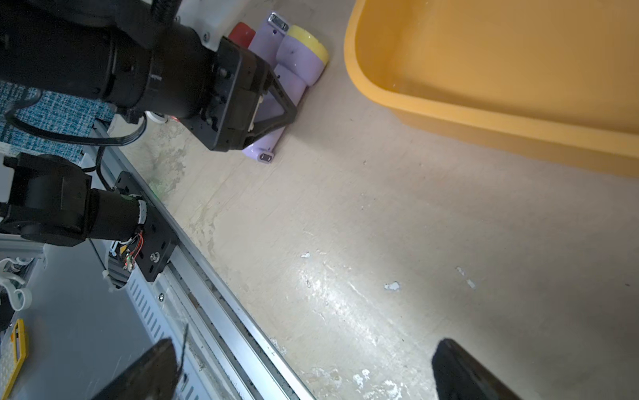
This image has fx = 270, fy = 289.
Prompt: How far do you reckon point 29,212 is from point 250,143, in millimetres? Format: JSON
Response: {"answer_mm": 255}

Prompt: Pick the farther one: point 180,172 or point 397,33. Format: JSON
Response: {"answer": "point 180,172"}

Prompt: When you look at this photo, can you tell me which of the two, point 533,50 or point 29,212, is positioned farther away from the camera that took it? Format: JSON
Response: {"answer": "point 29,212"}

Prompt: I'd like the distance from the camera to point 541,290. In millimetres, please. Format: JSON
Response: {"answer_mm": 167}

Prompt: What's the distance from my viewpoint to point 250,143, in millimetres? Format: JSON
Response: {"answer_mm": 220}

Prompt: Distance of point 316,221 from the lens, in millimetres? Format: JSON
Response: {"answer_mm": 251}

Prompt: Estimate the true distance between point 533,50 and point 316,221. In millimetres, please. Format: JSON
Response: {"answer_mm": 198}

